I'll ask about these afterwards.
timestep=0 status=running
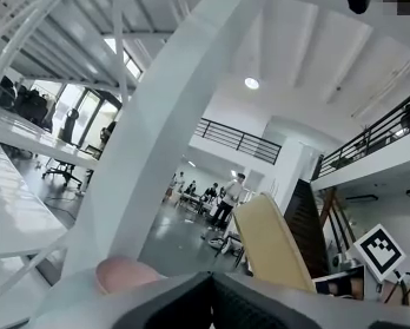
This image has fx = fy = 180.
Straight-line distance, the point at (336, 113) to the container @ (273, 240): 8.04 m.
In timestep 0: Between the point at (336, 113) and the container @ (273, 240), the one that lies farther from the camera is the point at (336, 113).
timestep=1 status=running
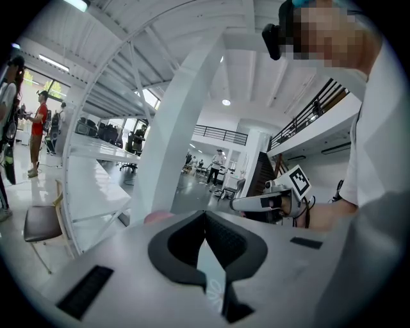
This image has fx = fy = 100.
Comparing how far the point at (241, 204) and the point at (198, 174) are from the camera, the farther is the point at (198, 174).
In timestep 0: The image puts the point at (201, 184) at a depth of 6.10 m.
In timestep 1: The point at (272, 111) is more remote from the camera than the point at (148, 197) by 4.89 m.
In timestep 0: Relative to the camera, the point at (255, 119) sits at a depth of 6.72 m.
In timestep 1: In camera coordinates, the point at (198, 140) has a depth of 6.73 m.
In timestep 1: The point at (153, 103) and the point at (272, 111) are 8.09 m apart.
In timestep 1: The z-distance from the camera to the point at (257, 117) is 5.79 m.
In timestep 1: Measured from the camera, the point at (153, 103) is 5.33 m away.
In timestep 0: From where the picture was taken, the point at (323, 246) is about 3.00 m away.
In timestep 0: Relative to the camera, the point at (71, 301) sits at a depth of 0.31 m.
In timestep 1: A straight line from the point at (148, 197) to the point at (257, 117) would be 7.38 m long.
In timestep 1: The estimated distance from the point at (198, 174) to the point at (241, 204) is 5.40 m.
